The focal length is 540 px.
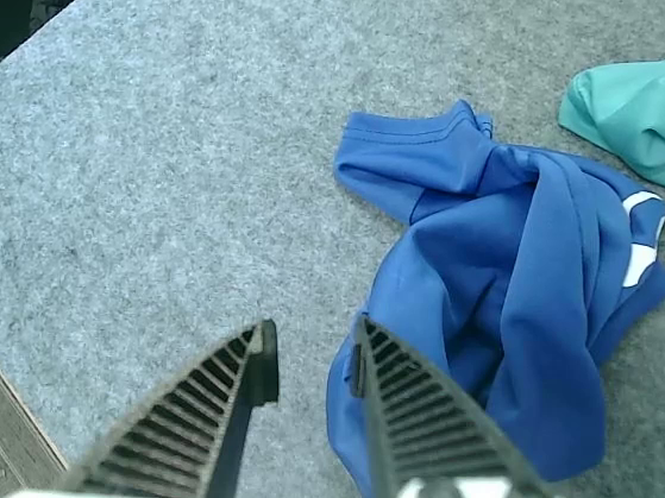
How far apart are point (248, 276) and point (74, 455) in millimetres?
136

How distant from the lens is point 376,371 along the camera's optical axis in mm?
109

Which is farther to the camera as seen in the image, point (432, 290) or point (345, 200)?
point (345, 200)

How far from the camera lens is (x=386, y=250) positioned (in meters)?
0.311

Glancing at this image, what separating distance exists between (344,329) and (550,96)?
188 millimetres

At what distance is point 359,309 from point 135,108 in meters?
0.203

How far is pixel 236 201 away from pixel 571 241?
19.3 cm

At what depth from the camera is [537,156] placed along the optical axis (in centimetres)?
22.3

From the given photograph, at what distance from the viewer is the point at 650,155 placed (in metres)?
0.280

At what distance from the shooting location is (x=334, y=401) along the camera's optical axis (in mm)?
273

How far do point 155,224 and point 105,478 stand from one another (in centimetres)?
26.4

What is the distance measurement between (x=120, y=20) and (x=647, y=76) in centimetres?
33.8

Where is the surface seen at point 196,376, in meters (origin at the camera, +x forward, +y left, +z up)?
(0.110, 0.028, -0.026)

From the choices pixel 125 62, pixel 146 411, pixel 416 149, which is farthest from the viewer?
pixel 125 62

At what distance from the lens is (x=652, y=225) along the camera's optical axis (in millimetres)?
243

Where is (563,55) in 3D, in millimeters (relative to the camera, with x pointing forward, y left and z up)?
(338, -142, 119)

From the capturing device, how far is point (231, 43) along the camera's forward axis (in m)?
0.365

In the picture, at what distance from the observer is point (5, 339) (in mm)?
315

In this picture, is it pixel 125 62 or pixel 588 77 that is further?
pixel 125 62

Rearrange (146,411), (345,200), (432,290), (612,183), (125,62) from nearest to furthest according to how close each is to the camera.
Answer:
1. (146,411)
2. (432,290)
3. (612,183)
4. (345,200)
5. (125,62)

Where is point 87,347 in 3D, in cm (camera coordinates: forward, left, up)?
(30.9, 14.3, -5.8)

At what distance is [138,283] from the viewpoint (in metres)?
0.318

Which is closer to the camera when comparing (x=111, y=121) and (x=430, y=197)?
(x=430, y=197)
